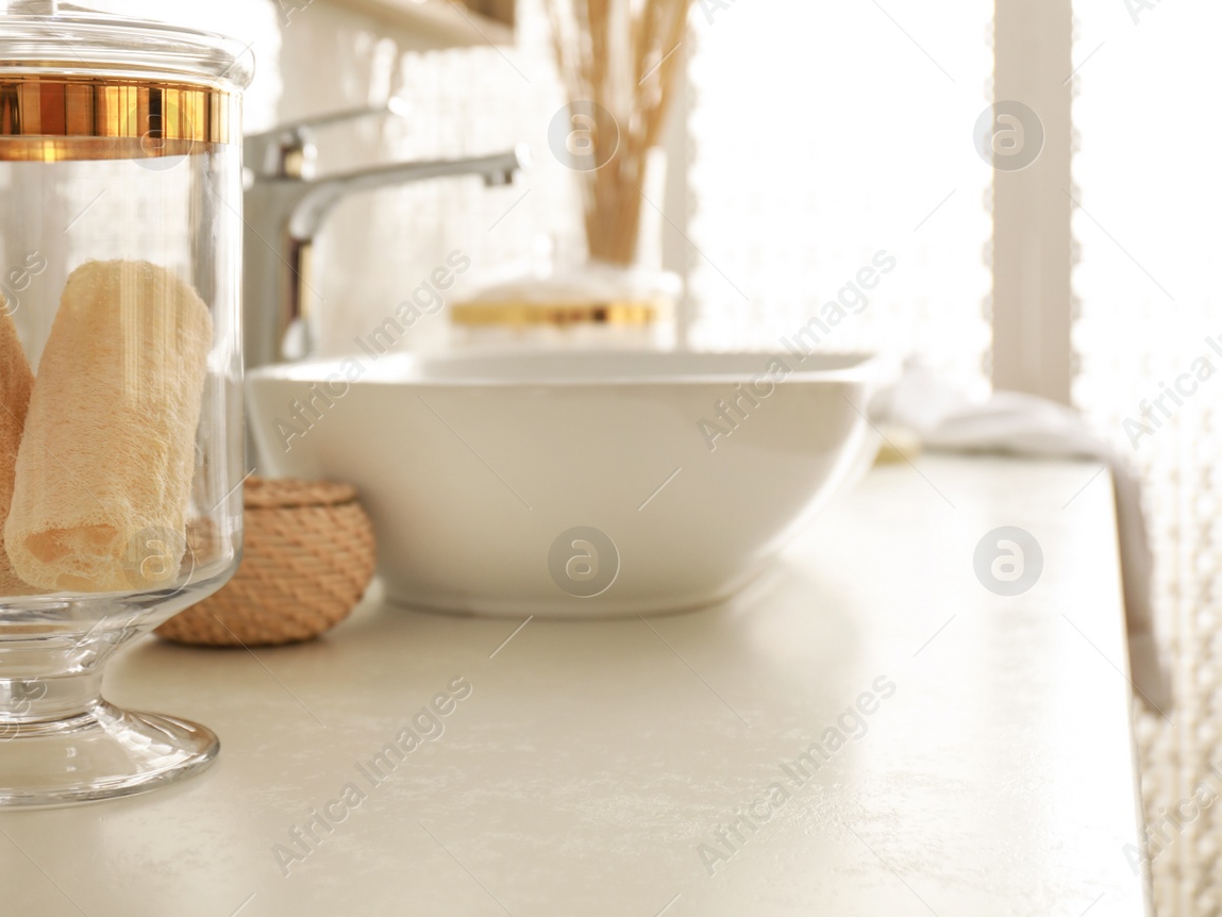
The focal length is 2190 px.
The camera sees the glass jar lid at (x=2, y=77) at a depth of 0.732 metres.
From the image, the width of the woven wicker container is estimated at 0.097 metres.
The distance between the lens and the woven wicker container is 0.945 metres.
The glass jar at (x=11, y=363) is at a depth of 0.739 metres.
